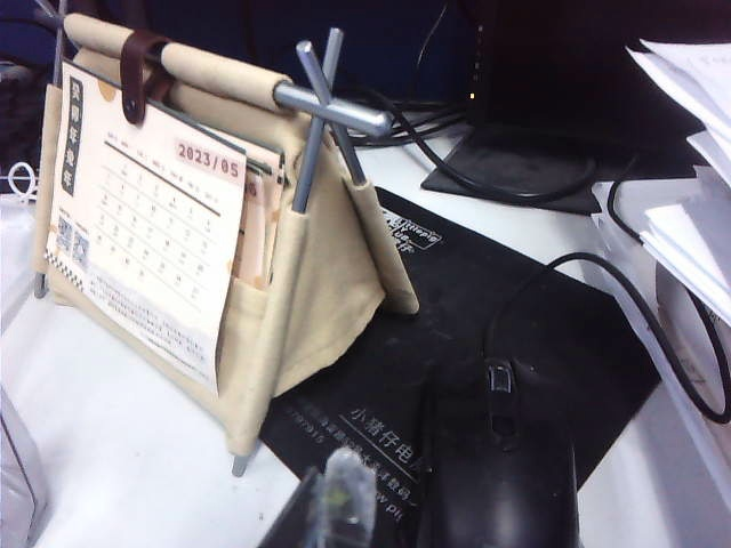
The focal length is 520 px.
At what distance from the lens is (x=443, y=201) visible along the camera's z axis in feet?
1.361

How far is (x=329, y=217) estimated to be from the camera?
0.664 feet

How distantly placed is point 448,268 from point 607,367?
0.366 feet

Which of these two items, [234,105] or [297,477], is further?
[297,477]

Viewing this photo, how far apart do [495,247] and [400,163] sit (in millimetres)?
148

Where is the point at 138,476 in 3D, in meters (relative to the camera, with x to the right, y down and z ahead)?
(-0.101, 0.088, 0.226)

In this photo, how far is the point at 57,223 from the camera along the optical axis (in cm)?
29.5

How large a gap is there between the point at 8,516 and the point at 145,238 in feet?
0.393

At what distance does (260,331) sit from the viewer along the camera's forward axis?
0.672 feet

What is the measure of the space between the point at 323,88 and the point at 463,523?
15.4 cm

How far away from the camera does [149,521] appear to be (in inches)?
8.29

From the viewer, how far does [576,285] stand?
325 millimetres

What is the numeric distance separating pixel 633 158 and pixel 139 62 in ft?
1.198

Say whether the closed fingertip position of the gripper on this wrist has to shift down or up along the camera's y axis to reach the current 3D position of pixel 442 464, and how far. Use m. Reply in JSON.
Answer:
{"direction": "down", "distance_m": 0.034}

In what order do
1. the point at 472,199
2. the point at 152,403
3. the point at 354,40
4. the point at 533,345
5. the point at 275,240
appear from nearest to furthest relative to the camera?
the point at 275,240 → the point at 152,403 → the point at 533,345 → the point at 472,199 → the point at 354,40

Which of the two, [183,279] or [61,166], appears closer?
[183,279]

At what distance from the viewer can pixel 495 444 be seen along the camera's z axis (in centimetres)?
19.4

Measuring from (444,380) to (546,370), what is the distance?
70 mm

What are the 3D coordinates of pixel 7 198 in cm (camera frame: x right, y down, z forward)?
(-22.7, -4.6, 32.4)

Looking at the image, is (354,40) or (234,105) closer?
(234,105)

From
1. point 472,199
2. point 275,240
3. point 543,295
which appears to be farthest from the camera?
point 472,199

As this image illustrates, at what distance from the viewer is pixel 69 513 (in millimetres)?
213

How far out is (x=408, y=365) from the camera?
0.274 meters

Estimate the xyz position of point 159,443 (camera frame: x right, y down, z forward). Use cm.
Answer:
(-9.8, 7.8, 23.9)

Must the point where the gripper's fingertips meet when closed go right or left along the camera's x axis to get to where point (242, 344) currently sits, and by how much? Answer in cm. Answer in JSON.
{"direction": "left", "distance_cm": 4.4}

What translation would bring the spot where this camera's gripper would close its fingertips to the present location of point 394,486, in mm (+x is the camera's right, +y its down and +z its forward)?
(18, 54, 125)

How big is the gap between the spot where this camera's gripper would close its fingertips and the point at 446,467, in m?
0.109
